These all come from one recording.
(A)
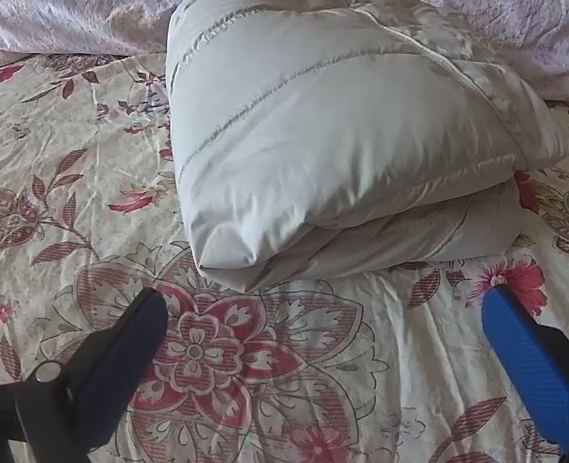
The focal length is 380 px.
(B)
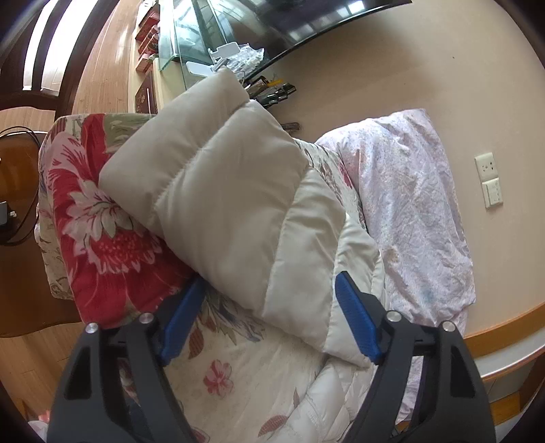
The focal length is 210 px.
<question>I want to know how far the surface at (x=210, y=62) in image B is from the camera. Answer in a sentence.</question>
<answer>The distance from the camera to the surface at (x=210, y=62) in image B is 54.9 cm.</answer>
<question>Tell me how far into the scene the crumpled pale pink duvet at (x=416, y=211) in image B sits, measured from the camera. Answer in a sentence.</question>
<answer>Looking through the camera, the crumpled pale pink duvet at (x=416, y=211) in image B is about 45.5 cm away.</answer>
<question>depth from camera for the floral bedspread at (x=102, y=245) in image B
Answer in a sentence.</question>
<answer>The distance between the lens and the floral bedspread at (x=102, y=245) in image B is 7.7 cm.</answer>
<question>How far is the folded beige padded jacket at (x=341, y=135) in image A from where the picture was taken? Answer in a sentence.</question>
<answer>The distance from the camera to the folded beige padded jacket at (x=341, y=135) in image A is 18.6 cm.</answer>
